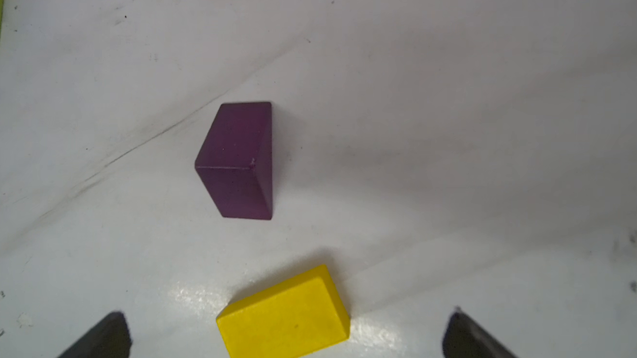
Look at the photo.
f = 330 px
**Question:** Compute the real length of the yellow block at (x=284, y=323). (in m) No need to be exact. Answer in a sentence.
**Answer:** The longest visible dimension of the yellow block at (x=284, y=323) is 0.06 m.

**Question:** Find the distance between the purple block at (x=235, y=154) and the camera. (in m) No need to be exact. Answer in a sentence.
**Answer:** The purple block at (x=235, y=154) lies at roughly 0.15 m from the camera.

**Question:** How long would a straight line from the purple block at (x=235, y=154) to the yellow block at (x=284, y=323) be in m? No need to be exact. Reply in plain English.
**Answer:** Straight-line distance, the purple block at (x=235, y=154) to the yellow block at (x=284, y=323): 0.08 m.

